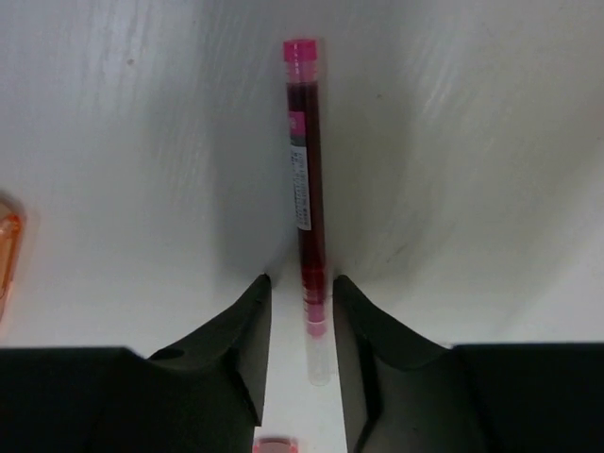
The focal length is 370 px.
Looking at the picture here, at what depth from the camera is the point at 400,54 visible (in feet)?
0.35

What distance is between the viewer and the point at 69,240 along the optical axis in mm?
141

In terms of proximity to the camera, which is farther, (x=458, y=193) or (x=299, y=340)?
(x=299, y=340)

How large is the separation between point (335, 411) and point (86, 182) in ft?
0.53

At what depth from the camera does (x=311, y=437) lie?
20.9cm

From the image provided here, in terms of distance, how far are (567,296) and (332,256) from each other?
4.00 inches

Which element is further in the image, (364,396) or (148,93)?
(148,93)

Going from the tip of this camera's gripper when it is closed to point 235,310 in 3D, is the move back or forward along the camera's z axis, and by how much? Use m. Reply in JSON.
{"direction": "back", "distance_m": 0.042}

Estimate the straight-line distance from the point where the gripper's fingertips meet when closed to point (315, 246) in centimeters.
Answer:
2.2

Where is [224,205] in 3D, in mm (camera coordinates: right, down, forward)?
(-30, -9, 133)

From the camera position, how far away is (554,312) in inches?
6.26

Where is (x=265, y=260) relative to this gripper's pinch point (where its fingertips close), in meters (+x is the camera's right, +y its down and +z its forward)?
(-0.014, -0.010, -0.004)

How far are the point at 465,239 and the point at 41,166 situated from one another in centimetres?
15.3

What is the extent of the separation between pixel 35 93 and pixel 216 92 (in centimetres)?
5.6

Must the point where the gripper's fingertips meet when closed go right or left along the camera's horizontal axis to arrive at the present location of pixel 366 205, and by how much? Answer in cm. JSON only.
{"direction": "right", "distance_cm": 2.3}

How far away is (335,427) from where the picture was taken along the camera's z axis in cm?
20.3

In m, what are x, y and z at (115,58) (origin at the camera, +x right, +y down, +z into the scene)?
(-0.057, -0.051, 0.108)

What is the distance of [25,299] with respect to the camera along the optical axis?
6.18 inches

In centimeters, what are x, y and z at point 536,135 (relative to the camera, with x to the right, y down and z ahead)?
(7.4, -3.1, 11.9)

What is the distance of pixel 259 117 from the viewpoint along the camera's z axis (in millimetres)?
117

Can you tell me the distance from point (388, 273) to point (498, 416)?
118 mm

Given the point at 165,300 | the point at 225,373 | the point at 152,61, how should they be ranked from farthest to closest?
the point at 165,300 → the point at 152,61 → the point at 225,373

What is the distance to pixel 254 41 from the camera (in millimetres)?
106

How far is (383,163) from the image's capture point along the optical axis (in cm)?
12.5

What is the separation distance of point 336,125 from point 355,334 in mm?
65

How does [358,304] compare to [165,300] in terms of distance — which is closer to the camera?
[358,304]

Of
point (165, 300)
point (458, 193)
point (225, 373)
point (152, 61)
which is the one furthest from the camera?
point (165, 300)
